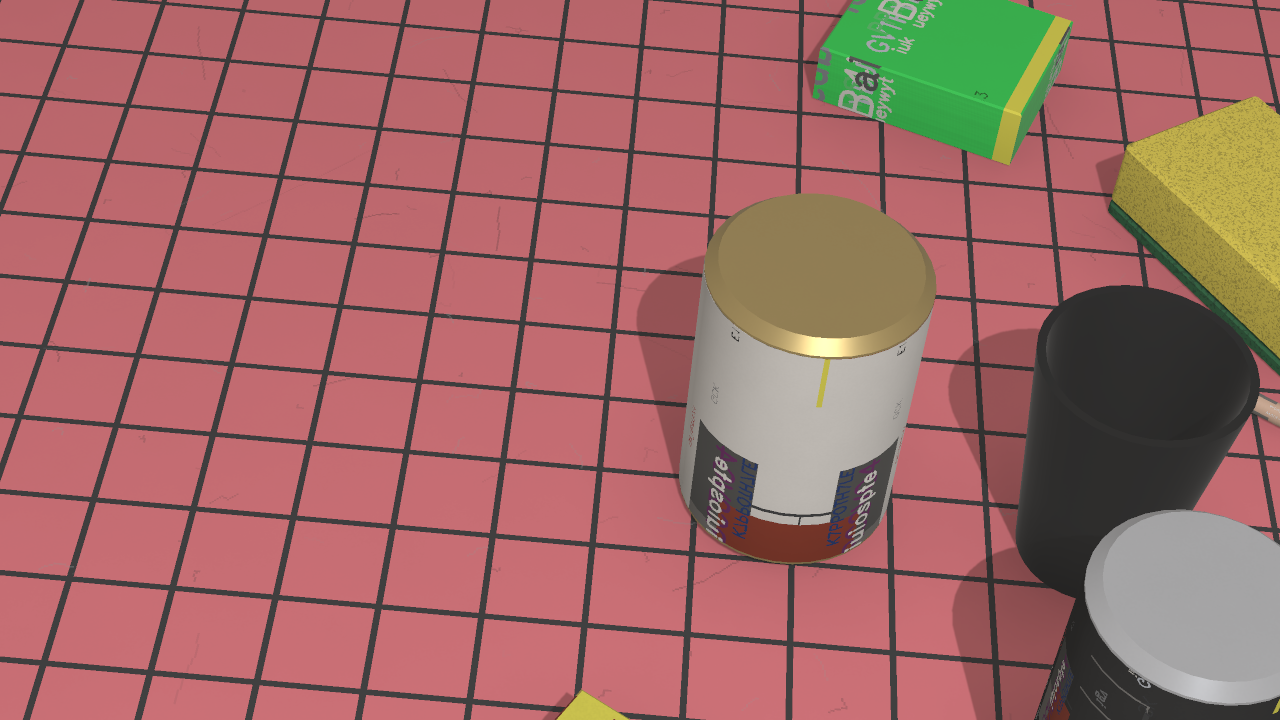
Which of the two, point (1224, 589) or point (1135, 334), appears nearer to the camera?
point (1224, 589)

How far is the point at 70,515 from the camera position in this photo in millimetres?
744

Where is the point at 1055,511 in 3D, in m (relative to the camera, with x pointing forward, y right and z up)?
(0.720, 0.136, -0.050)

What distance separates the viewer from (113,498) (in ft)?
2.460

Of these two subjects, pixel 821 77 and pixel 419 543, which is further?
pixel 821 77

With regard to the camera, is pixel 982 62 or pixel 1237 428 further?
pixel 982 62

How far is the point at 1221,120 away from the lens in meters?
0.873

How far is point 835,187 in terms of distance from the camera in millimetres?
885

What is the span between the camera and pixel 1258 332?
828mm

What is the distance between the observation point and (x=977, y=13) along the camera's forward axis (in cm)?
92.5

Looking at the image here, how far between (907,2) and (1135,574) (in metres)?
0.390

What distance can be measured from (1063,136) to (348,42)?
0.303m

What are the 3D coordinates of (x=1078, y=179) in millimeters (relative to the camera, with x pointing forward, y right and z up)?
(898, 179, 74)

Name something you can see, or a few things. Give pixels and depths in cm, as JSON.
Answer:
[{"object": "box", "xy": [945, 68], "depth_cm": 89.8}, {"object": "can", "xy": [802, 375], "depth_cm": 67.8}]

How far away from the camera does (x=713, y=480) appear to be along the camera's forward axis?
0.732 m

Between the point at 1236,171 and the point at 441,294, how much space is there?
31.1 centimetres

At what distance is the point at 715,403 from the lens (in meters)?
0.709

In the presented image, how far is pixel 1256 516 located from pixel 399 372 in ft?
1.021
